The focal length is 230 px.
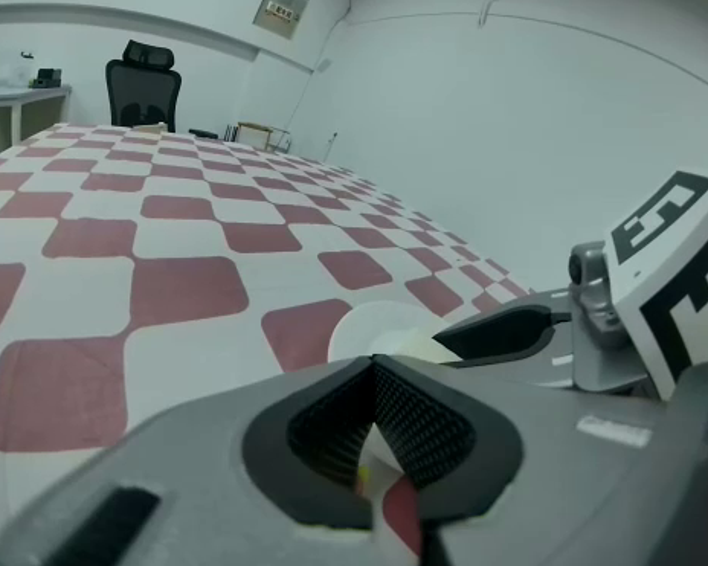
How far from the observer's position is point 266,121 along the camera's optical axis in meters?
2.078

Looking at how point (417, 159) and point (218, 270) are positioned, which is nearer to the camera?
point (218, 270)

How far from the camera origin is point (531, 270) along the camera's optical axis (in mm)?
1047

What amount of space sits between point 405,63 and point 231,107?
178.4 cm

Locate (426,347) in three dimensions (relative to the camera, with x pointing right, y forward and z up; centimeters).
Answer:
(5.3, 16.5, -4.8)

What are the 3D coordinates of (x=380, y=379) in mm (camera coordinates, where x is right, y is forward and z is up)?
(12, 101, -43)

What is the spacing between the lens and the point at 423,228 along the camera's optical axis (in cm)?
54.2

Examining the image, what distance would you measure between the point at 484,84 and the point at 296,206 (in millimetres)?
1505

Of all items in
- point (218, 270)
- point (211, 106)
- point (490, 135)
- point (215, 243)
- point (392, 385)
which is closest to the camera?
point (392, 385)

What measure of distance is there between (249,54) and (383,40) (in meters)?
1.347

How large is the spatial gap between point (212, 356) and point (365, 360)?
9.1cm

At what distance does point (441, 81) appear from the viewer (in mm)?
1126

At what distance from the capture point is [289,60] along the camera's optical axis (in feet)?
5.600

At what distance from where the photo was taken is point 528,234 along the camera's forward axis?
102.4cm

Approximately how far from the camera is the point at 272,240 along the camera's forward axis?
25.0 centimetres

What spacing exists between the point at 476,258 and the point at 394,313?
0.397 metres

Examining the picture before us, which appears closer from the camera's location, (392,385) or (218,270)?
(392,385)

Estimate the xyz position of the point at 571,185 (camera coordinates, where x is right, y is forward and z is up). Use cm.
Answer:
(109.6, 81.5, 45.0)

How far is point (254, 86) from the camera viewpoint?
1.746 meters

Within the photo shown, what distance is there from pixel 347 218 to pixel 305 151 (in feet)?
7.460

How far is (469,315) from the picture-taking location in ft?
0.911

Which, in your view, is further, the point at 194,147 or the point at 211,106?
the point at 211,106

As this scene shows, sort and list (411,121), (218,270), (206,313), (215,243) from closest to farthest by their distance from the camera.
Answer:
(206,313)
(218,270)
(215,243)
(411,121)
